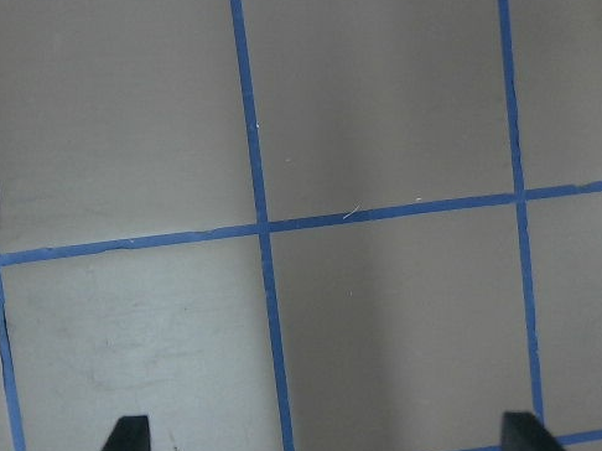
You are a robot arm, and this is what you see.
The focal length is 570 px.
**Between the surface at (244, 159) and the surface at (30, 162), what's the distance?**
I get 7.4 inches.

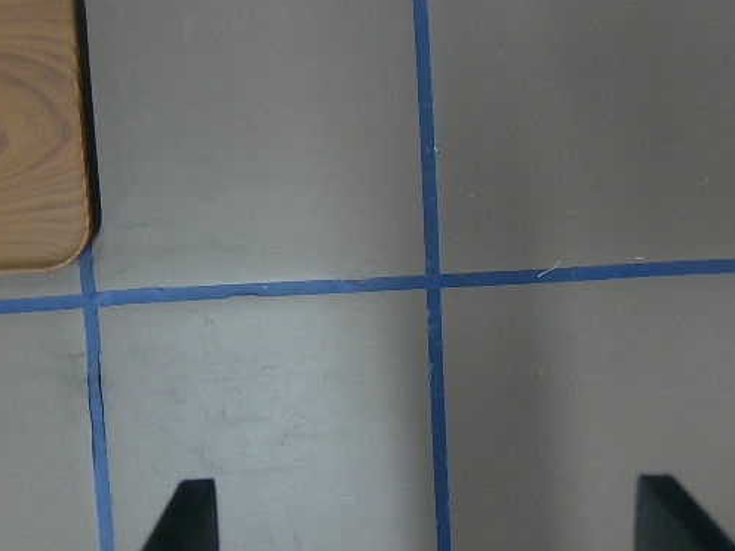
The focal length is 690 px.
**Between the surface at (157, 408) and the surface at (289, 288), what's the distance?**
I get 5.0 inches.

